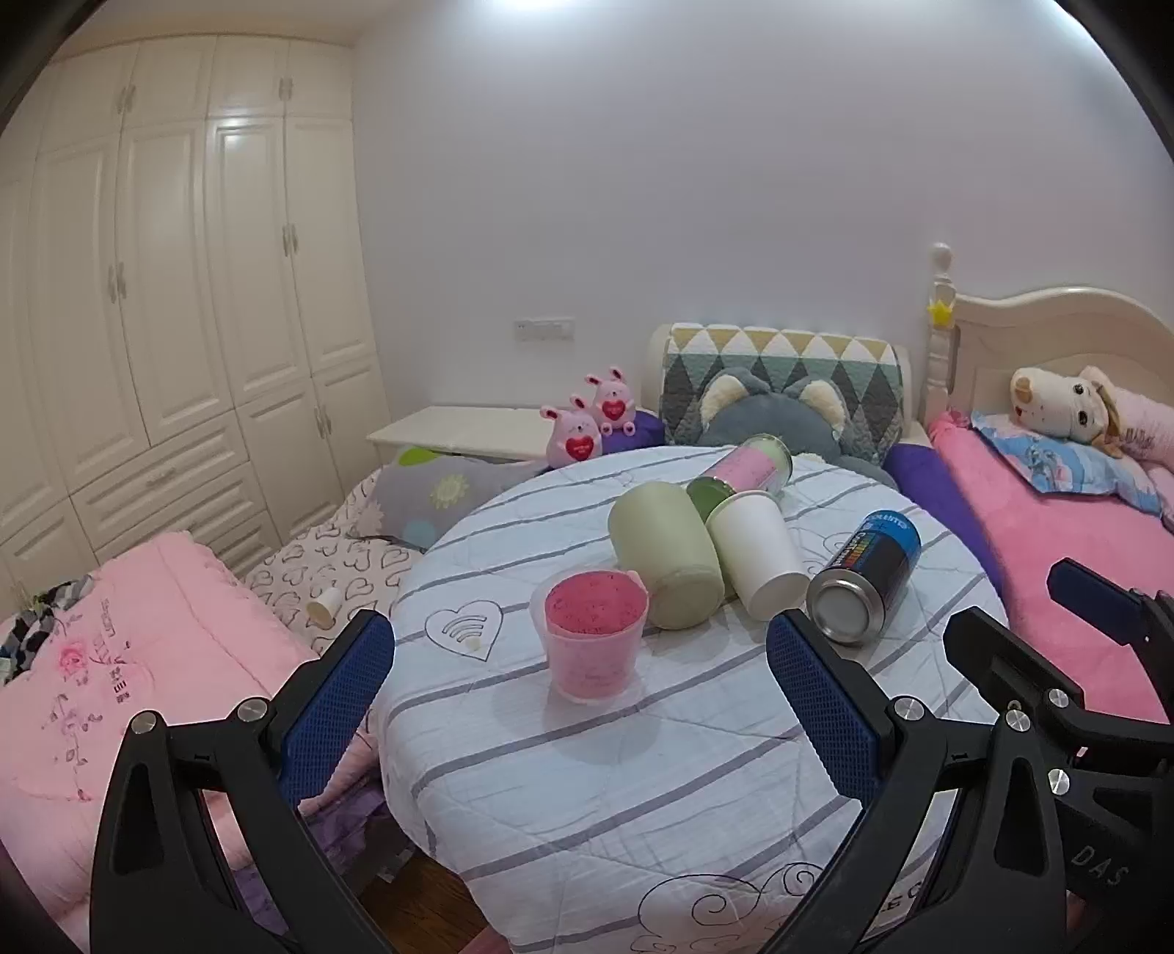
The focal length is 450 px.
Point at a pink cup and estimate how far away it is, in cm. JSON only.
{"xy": [588, 617], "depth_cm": 26.8}
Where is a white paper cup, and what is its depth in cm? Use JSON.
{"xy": [748, 528], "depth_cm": 33.4}
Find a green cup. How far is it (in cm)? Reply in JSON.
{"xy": [658, 531], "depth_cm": 33.3}
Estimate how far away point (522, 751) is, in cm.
23.4
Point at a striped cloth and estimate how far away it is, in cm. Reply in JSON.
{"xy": [674, 816], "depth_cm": 18.7}
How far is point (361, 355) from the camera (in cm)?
190.5
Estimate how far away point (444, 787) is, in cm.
21.5
